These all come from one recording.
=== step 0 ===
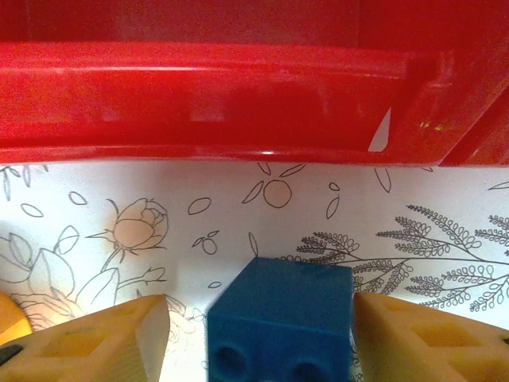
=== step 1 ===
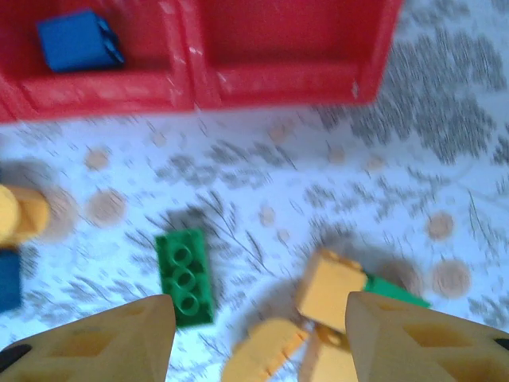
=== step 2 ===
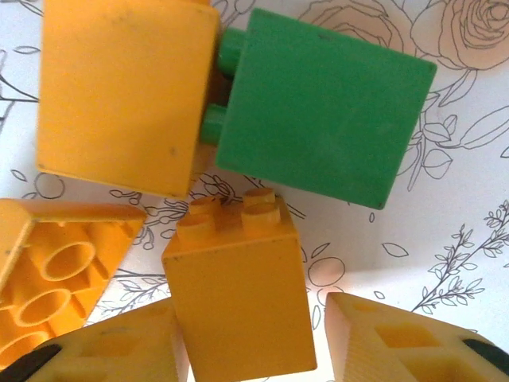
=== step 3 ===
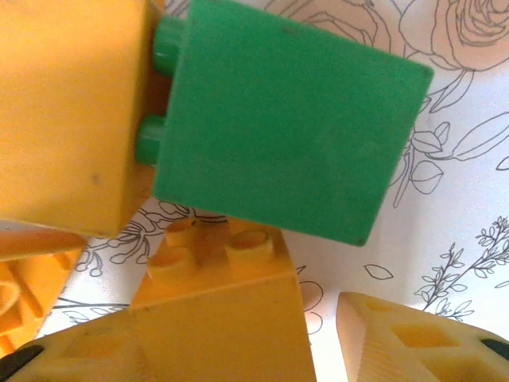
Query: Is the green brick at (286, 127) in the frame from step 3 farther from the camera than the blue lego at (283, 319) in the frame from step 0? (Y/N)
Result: N.
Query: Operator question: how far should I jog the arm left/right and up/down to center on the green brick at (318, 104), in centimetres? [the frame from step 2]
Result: Right: 1.1 centimetres and up: 6.1 centimetres.
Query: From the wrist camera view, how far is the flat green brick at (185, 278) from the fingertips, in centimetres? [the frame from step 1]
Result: 12.6 centimetres.
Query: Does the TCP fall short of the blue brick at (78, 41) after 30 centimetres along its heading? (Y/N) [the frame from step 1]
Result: N.
